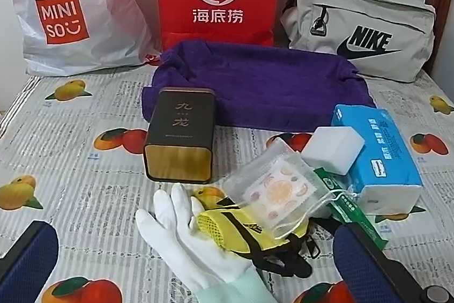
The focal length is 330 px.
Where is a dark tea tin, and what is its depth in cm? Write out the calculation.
Position in the image: (181, 133)
Edges: (146, 134), (213, 137)
Size in the image = √((213 − 146)² + (137 − 134)²) = 67 px
True size ≈ 7.9 cm
Depth = focal length × true size ÷ size in the image = 330 × 7.9 ÷ 67 = 38.9 cm
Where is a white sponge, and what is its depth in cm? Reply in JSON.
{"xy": [334, 148], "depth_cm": 35.6}
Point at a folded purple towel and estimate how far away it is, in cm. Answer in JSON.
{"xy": [256, 85], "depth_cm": 57.5}
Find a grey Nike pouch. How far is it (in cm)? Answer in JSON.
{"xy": [358, 31], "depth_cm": 58.4}
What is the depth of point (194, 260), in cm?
31.7
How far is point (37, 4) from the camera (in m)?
0.49
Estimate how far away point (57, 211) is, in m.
0.37
